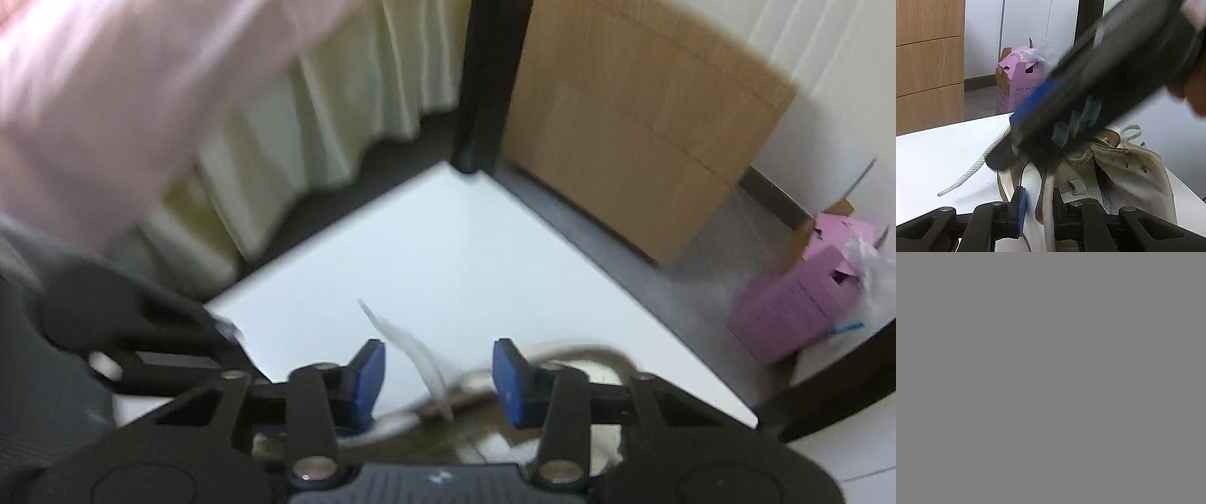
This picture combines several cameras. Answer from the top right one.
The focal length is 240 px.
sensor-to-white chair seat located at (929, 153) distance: 26 cm
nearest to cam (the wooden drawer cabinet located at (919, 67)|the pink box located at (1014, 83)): The wooden drawer cabinet
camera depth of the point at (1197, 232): 22 cm
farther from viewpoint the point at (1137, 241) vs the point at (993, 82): The point at (993, 82)
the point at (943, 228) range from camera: 7 cm
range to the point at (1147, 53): 7 cm
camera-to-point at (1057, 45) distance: 79 cm
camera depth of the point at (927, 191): 21 cm
